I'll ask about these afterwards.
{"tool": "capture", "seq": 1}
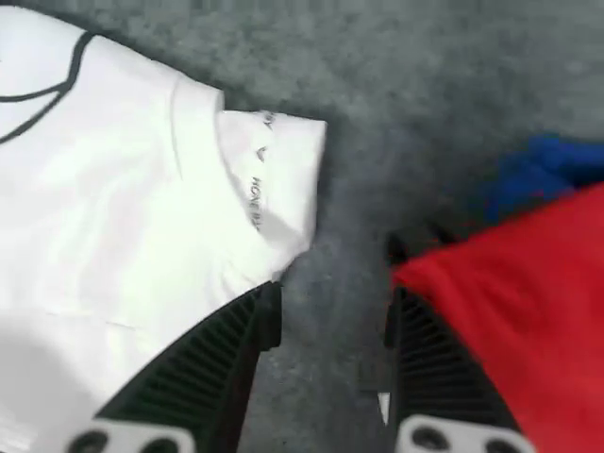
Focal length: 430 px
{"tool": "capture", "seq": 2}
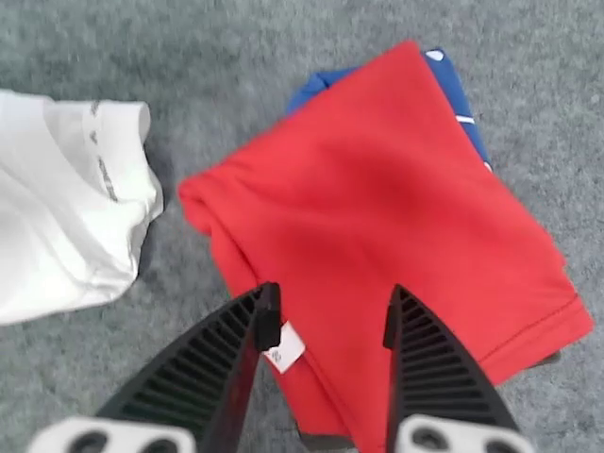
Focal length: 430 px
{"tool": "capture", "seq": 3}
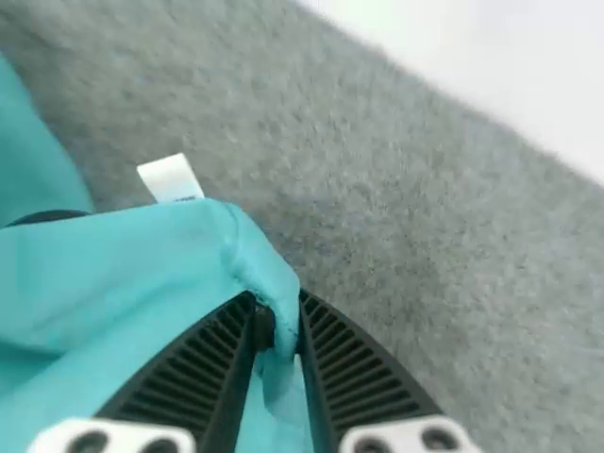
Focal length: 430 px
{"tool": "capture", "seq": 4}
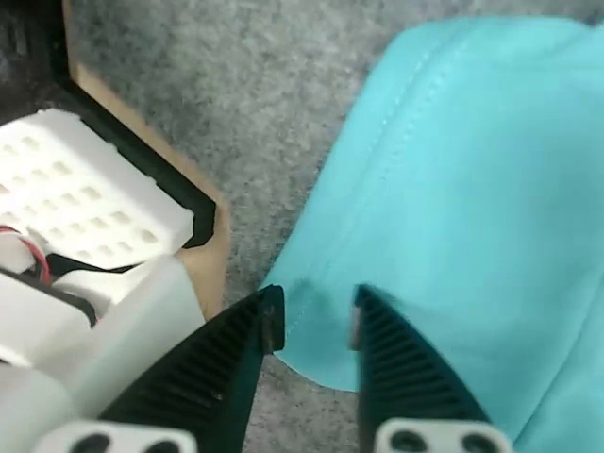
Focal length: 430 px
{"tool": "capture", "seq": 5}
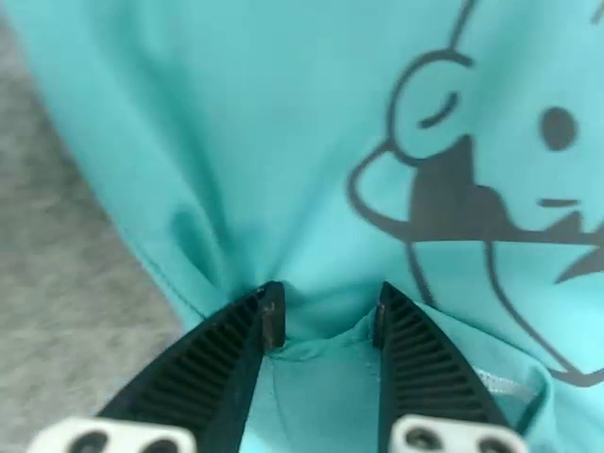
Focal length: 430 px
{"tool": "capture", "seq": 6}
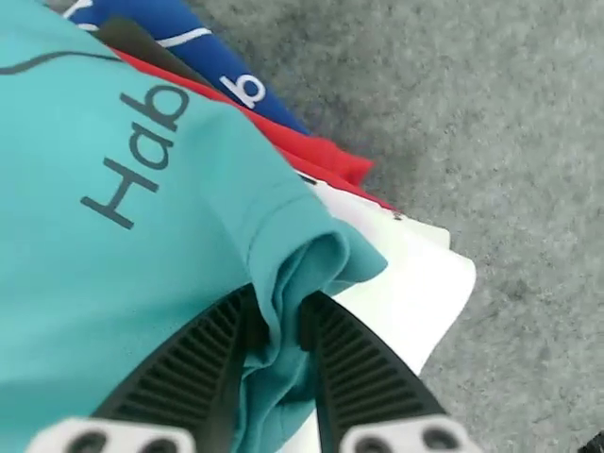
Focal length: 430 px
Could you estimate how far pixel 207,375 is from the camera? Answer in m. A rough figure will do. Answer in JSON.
{"result_m": 0.09}
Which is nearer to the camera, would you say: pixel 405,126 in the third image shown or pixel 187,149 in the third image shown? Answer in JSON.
{"result": "pixel 187,149 in the third image shown"}
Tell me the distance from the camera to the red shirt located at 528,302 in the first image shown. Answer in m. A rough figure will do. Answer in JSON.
{"result_m": 0.14}
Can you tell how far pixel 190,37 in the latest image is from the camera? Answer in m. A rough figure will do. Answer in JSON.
{"result_m": 0.19}
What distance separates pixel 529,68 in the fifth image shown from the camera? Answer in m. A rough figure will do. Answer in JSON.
{"result_m": 0.12}
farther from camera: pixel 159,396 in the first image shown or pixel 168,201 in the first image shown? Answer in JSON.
{"result": "pixel 168,201 in the first image shown"}
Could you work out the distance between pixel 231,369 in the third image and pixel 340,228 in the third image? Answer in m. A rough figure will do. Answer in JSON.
{"result_m": 0.15}
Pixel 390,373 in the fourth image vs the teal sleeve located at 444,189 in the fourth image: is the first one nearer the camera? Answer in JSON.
{"result": true}
